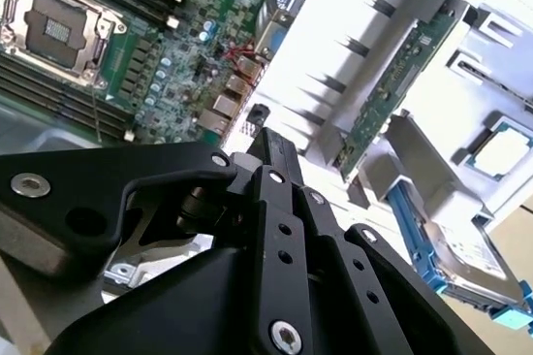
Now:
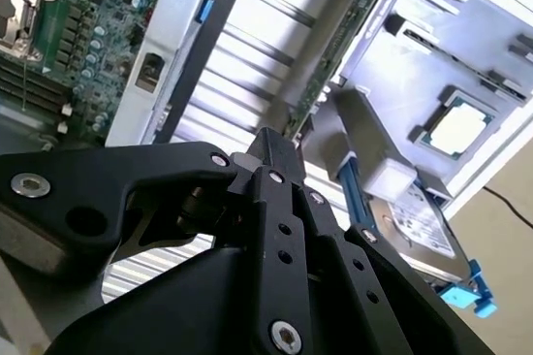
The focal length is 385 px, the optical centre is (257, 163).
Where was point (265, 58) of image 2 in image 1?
[317, 84]
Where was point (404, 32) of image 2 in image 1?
[458, 64]
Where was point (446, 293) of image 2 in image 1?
[502, 315]
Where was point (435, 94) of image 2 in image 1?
[480, 119]
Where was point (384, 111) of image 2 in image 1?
[430, 135]
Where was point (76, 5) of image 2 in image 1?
[144, 37]
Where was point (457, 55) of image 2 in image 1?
[506, 84]
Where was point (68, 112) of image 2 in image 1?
[130, 137]
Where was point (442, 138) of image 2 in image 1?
[485, 160]
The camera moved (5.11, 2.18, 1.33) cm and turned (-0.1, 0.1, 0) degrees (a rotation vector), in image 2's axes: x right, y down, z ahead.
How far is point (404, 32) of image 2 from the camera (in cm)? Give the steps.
Match in image 1: (458, 64)
Lens distortion: small
With the camera's turn undone = (458, 64) rotated by (0.1, -0.1, 0) degrees = (457, 63)
Disparity in x = 457 - 404 = 53 px
Pixels from centre = 457 - 257 = 200 px
Depth = (focal length * move right - pixels from centre * move ahead) / disparity = (385 * 5.11 - 200 * 1.33) / 53 = (1967.35 - 266) / 53 = 1701.35 / 53 = 32.1 cm
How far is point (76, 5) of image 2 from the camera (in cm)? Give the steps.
Match in image 1: (144, 37)
Lens distortion: small
With the camera's turn undone = (144, 37) rotated by (0.1, -0.1, 0) degrees = (143, 36)
Disparity in x = 143 - 76 = 67 px
Pixels from centre = 143 - 257 = -114 px
Depth = (focal length * move right - pixels from centre * move ahead) / disparity = (385 * 5.11 - (-114) * 1.33) / 67 = (1967.35 - (-151.62)) / 67 = 2118.97 / 67 = 31.6 cm
